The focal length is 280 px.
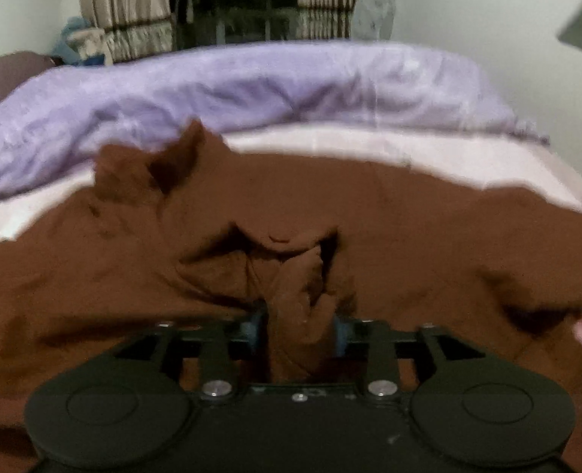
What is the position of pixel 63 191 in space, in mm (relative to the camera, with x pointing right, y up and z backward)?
(-327, 65, -305)

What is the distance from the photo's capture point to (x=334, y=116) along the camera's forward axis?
0.40 metres

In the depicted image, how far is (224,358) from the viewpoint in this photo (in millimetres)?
73

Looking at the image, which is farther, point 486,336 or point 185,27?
point 185,27

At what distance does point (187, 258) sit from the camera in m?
0.18

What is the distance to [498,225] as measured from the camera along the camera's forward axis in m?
0.20

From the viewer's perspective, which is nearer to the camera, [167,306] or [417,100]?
[167,306]

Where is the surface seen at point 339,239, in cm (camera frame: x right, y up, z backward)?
(3.4, -0.2, -19.7)

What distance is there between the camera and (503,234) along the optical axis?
195 mm

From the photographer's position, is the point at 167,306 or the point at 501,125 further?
the point at 501,125

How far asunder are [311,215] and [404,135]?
0.27 meters

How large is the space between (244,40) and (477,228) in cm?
383.0

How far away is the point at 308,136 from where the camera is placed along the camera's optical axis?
1.236 ft

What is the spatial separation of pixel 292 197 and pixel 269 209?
0.98 inches

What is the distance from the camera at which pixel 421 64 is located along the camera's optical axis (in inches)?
21.26

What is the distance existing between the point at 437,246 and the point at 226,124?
327 millimetres

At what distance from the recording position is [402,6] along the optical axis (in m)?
1.53
